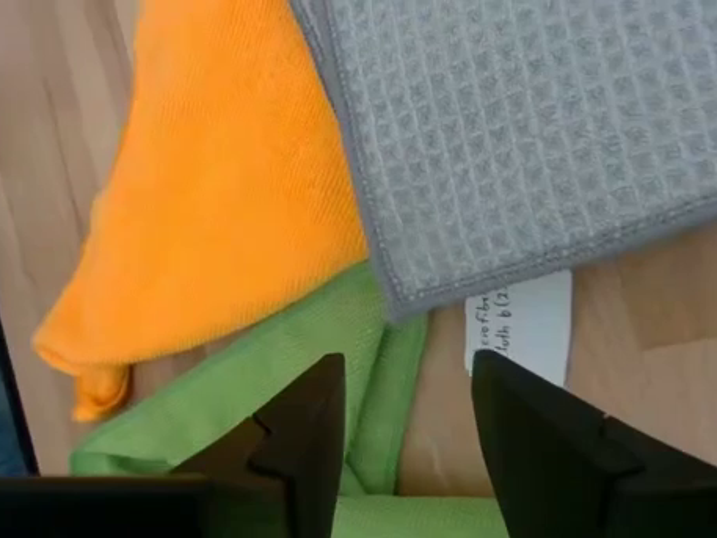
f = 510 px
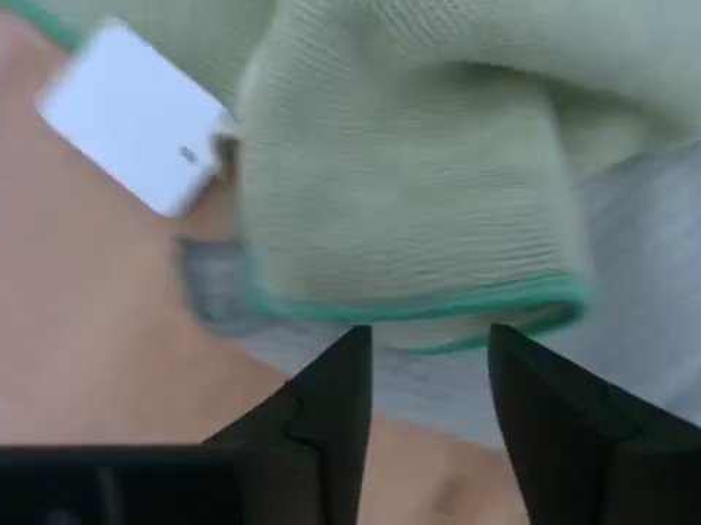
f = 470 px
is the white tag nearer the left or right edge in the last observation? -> left
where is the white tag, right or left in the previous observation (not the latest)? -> right
